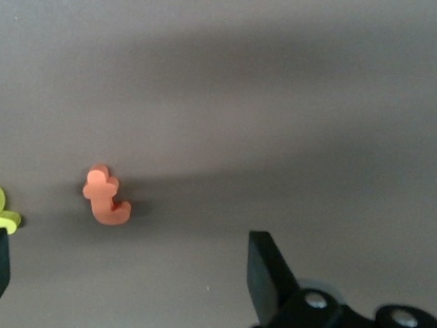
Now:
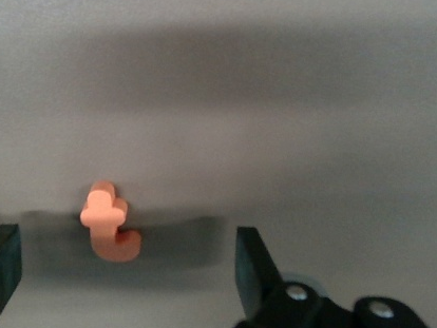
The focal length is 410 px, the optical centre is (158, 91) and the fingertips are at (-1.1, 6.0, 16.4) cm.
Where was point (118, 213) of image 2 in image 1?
[111, 187]
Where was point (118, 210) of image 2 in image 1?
[111, 185]
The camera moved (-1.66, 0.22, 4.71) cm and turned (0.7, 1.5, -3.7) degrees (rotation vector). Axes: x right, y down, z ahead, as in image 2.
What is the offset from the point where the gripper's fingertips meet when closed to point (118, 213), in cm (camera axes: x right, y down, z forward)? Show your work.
In image 1: (111, 187)
Lens distortion: small
Without the rotation = (111, 187) rotated by (-0.7, -1.5, 3.7) degrees = (94, 189)
Disparity in x = 94 - 118 = -24 px
Pixels from centre = 94 - 158 = -64 px
Depth = (focal length × move right - pixels from centre × move ahead) / disparity = (410 × (-1.66) - (-64) × 4.71) / (-24) = (-680.6 - (-301.44)) / (-24) = -379.16 / (-24) = 15.8 cm
Right of the camera = (x - centre x) × depth / focal length = (118 - 158) × 15.8 / 410 = -1.5 cm
Down from the camera = (y - centre y) × depth / focal length = (213 - 91) × 15.8 / 410 = 4.7 cm
Offset = (right, down, depth) - fingertips = (-1.5, 4.7, 15.8) - (-1.1, 6.0, 16.4) = (-0.4, -1.3, -0.6) cm
Between the fingers? maybe
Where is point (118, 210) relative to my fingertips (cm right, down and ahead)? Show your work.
In image 1: (111, 185)
Lens distortion: small
Without the rotation = (111, 185) rotated by (-0.7, -1.5, 3.7) degrees = (94, 187)
Disparity in x = 94 - 118 = -24 px
Pixels from centre = 94 - 158 = -64 px
Depth = (focal length × move right - pixels from centre × move ahead) / disparity = (410 × (-1.66) - (-64) × 4.71) / (-24) = (-680.6 - (-301.44)) / (-24) = -379.16 / (-24) = 15.8 cm
Right of the camera = (x - centre x) × depth / focal length = (118 - 158) × 15.8 / 410 = -1.5 cm
Down from the camera = (y - centre y) × depth / focal length = (210 - 91) × 15.8 / 410 = 4.6 cm
Offset = (right, down, depth) - fingertips = (-1.5, 4.6, 15.8) - (-1.1, 6.0, 16.4) = (-0.4, -1.4, -0.6) cm
Between the fingers? maybe
